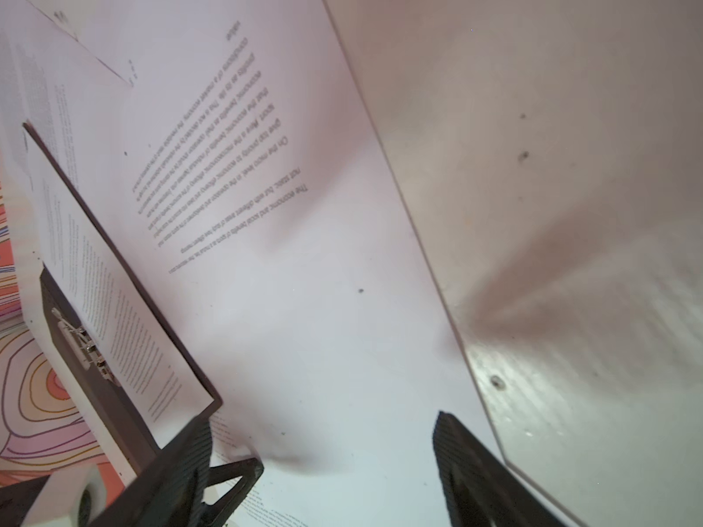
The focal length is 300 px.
<question>i need the depth for the surface at (x=329, y=348)</question>
<answer>0.147m</answer>
<question>i need the depth for the surface at (x=241, y=52)</question>
<answer>0.116m</answer>
<question>i need the depth for the surface at (x=59, y=260)</question>
<answer>0.326m</answer>
<question>i need the depth for the surface at (x=639, y=185)</question>
<answer>0.078m</answer>
<question>i need the depth for the surface at (x=513, y=371)</question>
<answer>0.108m</answer>
